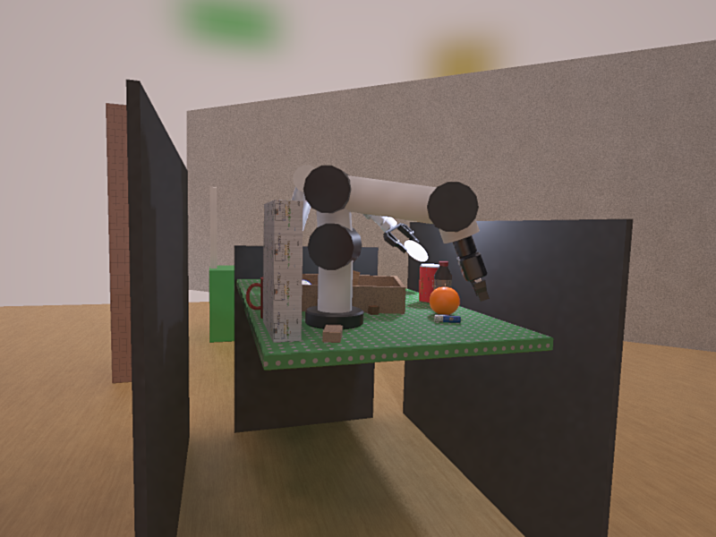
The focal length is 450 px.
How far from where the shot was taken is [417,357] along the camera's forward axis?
0.912 meters

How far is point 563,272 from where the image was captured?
3.999 ft

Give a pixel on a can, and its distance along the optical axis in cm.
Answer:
(426, 282), 143.7 cm

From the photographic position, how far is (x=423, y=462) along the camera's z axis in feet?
5.905

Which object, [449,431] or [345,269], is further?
[449,431]

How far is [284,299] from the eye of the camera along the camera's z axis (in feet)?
2.957

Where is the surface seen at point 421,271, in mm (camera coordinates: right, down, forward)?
(206, 10, 1452)

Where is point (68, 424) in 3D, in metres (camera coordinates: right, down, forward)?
(-1.332, 0.719, 2.050)

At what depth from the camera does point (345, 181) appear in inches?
39.57

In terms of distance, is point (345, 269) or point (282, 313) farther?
point (345, 269)

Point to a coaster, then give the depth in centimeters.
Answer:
(415,251), 164.5 centimeters

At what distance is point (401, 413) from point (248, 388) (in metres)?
0.786

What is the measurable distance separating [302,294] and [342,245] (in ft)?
0.928

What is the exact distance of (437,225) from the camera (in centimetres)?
96.7

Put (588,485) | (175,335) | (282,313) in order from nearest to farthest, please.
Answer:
(282,313)
(588,485)
(175,335)

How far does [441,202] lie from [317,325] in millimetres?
396

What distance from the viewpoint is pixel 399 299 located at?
124.5 centimetres

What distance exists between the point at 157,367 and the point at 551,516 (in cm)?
113.8

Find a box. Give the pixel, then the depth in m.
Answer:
(332, 334), 0.913 m

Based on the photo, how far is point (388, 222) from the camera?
5.396ft
